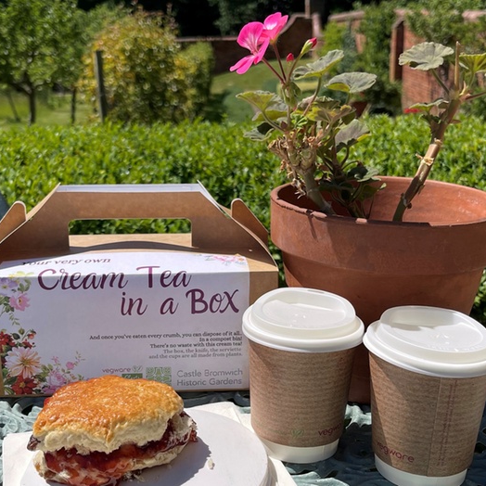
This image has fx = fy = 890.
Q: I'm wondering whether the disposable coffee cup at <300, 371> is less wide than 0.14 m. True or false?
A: True.
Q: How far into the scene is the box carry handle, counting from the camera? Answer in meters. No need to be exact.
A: That's 0.75 m.
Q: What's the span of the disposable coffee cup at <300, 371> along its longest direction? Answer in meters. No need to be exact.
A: Around 0.12 m long.
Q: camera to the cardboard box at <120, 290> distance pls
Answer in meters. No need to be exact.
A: About 0.68 m.
